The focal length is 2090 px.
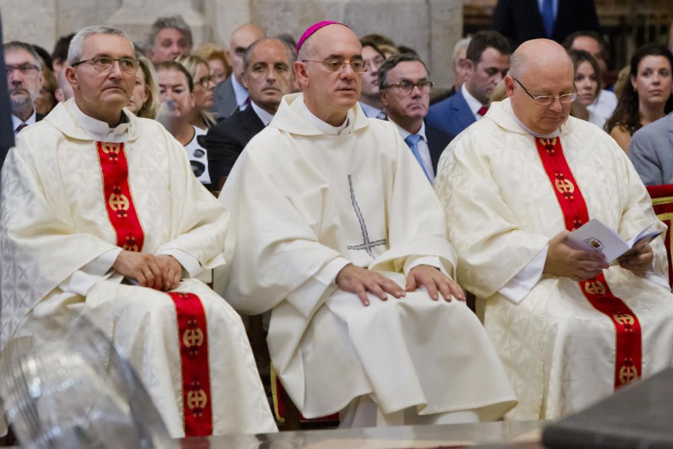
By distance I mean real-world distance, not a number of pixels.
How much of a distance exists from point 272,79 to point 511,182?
3.22 metres

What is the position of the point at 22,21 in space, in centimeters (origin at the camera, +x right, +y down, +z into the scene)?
(-277, -179, 1842)

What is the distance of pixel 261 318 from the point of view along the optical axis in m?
10.1

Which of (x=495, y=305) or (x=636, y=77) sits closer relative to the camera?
(x=495, y=305)

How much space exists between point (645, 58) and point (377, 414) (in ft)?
20.5

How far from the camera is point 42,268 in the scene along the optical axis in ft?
29.6

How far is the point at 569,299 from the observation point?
9.84 m

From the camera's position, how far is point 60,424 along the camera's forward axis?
9.70 feet

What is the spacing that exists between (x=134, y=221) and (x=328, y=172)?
1.09 meters

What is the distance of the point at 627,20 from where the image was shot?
885 inches

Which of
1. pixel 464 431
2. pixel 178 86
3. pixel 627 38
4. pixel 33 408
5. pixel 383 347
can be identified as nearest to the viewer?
pixel 33 408

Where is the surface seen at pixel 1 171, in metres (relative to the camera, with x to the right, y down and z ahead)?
(-0.79, -0.12, 4.91)

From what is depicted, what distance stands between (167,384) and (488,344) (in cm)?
162

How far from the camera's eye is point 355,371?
9.02m

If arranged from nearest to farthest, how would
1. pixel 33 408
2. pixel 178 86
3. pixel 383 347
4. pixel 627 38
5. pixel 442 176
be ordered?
1. pixel 33 408
2. pixel 383 347
3. pixel 442 176
4. pixel 178 86
5. pixel 627 38

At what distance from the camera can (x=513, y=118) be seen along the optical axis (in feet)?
35.7

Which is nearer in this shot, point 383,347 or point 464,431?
point 464,431

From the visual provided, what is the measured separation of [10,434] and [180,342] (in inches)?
136

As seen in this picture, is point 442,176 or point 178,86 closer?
point 442,176

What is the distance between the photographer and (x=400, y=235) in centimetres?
1018

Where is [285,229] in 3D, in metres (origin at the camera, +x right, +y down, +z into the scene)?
(-0.23, 0.02, 9.59)

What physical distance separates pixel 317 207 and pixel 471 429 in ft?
19.9

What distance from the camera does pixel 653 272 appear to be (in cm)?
1031
